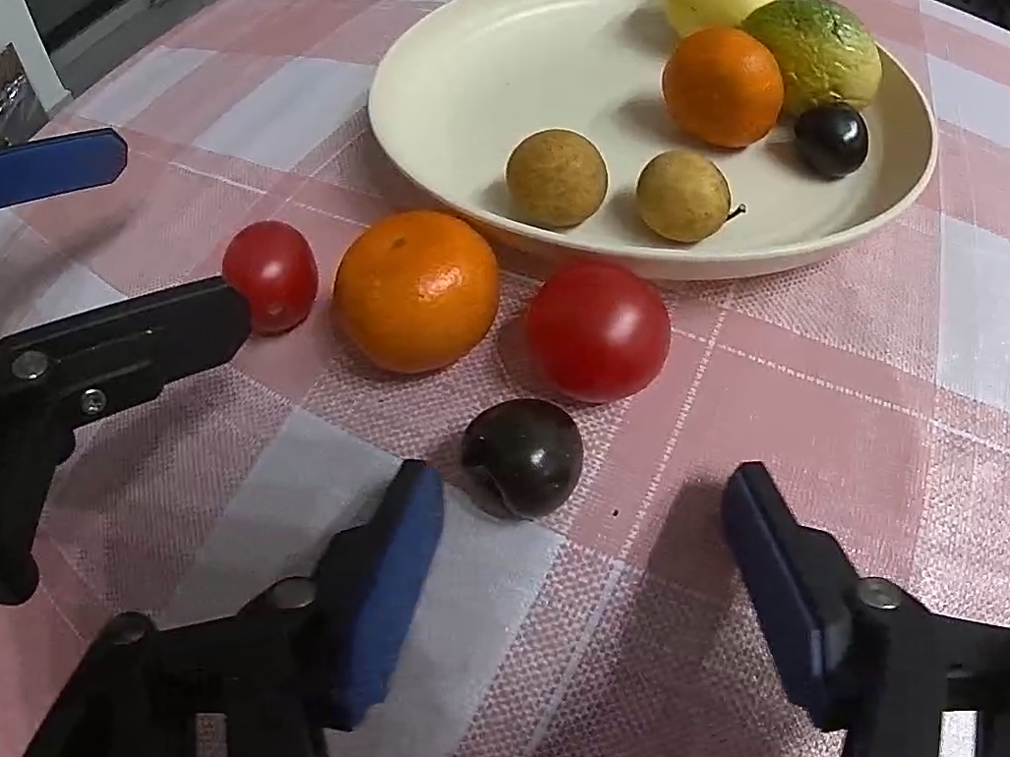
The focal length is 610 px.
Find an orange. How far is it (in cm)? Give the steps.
Pixel: (418, 276)
Edges: (359, 348), (476, 231)
Apparent span = √((476 - 359)² + (348 - 231)²) = 165 px
Actual span ≈ 3.8 cm
Distance = focal length × actual span / apparent span = 610 × 3.8 / 165 = 14.0 cm
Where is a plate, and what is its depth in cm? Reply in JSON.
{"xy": [511, 59], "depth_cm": 23.6}
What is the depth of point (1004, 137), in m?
0.218
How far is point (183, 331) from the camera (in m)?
0.097
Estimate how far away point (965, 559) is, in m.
0.113
